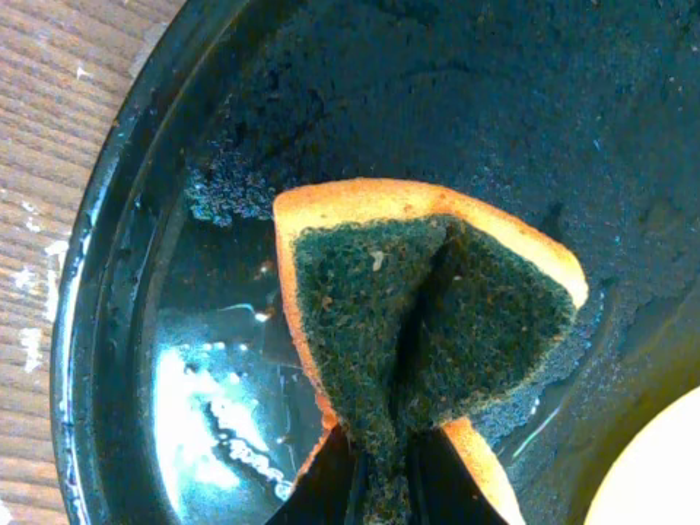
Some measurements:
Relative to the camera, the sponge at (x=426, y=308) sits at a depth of 7.9cm.
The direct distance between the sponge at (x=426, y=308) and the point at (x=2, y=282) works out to 11.2cm.
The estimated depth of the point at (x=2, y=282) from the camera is 12.7cm.
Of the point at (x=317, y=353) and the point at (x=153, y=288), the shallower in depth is the point at (x=317, y=353).
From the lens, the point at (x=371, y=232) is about 7.4cm away.
